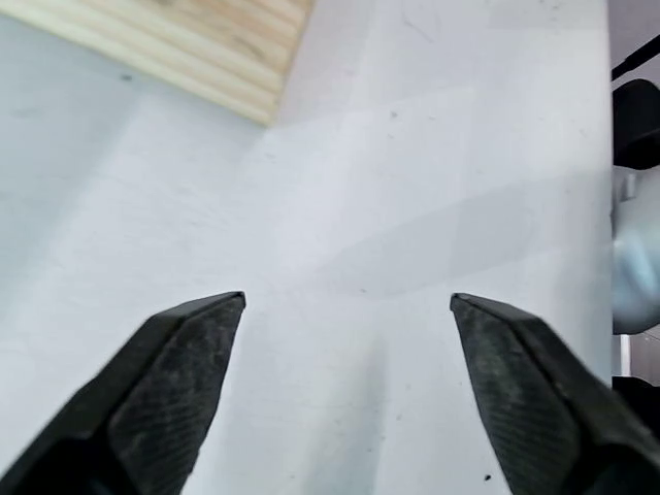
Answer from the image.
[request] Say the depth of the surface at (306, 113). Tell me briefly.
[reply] 0.142 m, roughly.
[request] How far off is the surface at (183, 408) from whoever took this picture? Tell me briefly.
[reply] 0.066 m from the camera.
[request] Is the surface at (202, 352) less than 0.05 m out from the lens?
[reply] no
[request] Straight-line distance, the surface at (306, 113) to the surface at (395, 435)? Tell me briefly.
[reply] roughly 0.144 m
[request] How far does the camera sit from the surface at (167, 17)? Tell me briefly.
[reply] Around 0.118 m.
